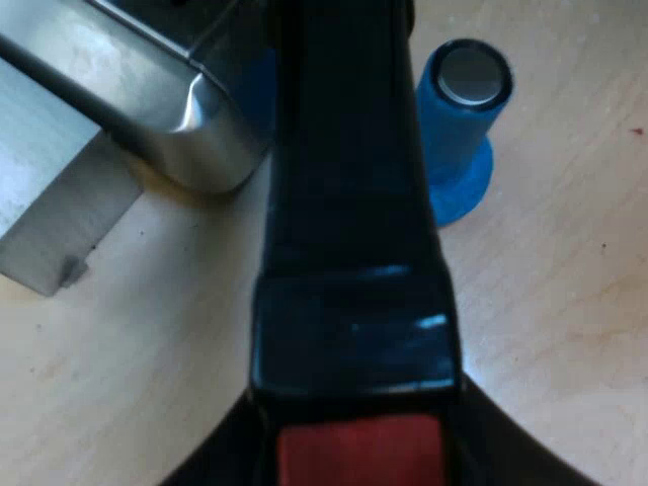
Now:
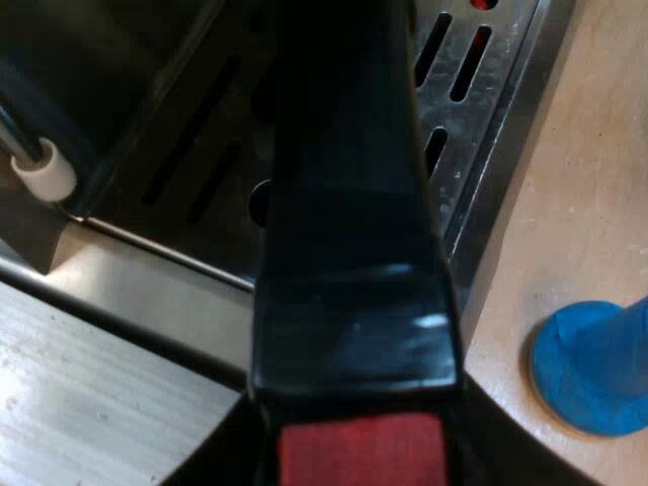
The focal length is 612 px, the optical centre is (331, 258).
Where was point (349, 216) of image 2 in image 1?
moved
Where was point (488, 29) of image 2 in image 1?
out of view
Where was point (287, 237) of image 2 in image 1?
moved
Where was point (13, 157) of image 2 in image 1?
out of view
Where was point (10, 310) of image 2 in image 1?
out of view
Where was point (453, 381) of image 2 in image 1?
on the gripper
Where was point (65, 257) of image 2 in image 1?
out of view
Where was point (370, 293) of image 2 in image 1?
moved
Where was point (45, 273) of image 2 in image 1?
out of view
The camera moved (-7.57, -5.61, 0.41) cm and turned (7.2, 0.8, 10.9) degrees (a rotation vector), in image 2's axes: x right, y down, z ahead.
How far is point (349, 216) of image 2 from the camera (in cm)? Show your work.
In image 1: it moved, so can't triangulate
Depth by eye ≈ 8.9 cm
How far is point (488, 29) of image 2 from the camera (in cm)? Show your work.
In image 1: out of view, so can't triangulate
Depth by eye ≈ 23.8 cm
